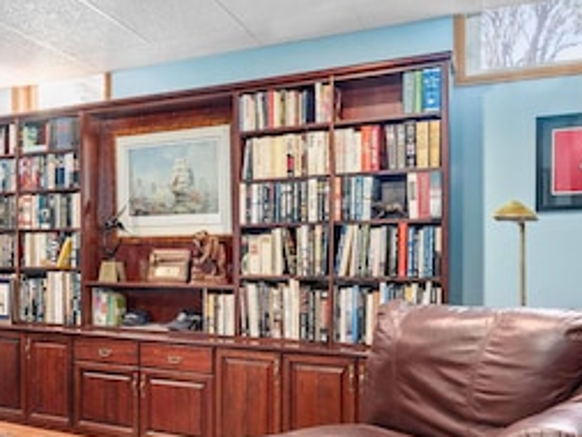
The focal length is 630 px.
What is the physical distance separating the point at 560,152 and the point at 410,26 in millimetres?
1054

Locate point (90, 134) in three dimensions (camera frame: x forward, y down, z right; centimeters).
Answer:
(414, -57, -137)

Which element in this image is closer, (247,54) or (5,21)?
(5,21)

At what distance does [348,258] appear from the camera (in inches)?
141

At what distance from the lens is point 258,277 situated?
3.71 metres

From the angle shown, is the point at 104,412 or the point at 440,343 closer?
the point at 440,343

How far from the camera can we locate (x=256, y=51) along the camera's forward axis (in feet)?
13.5

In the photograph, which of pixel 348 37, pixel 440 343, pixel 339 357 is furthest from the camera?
pixel 348 37

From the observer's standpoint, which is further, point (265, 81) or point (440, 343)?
point (265, 81)

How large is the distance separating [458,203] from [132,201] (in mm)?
2005

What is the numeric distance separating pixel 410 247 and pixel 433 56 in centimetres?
98

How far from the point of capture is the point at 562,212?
3602mm

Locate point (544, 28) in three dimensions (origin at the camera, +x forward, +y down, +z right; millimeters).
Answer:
(3691, -960, 1239)

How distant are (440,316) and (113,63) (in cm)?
286

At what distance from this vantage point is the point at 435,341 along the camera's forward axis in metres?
2.36

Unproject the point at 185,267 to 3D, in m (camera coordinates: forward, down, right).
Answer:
(4.03, 0.33, -0.71)

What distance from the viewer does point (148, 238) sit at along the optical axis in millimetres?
4142

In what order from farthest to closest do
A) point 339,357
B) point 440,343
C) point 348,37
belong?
point 348,37 → point 339,357 → point 440,343

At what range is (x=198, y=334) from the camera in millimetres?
3751

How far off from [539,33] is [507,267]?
1.23 meters

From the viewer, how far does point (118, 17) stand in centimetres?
338

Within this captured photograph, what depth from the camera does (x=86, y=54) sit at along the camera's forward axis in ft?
13.0

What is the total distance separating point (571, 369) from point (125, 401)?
8.00 ft
